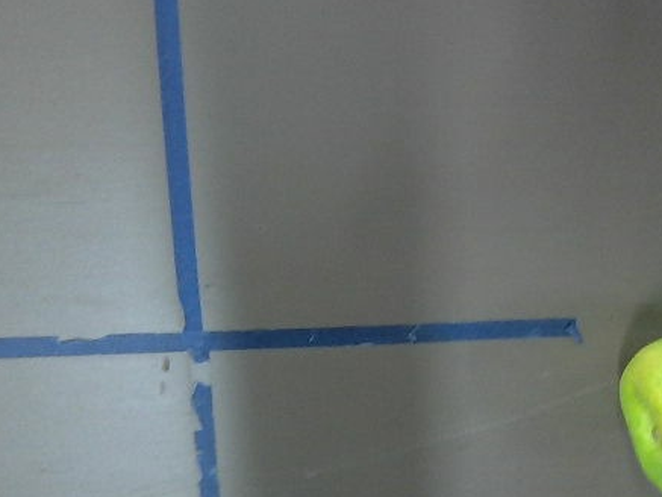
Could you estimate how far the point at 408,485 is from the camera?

34.6 cm

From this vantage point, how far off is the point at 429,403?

33.6 cm

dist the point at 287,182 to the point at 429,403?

12.6 cm

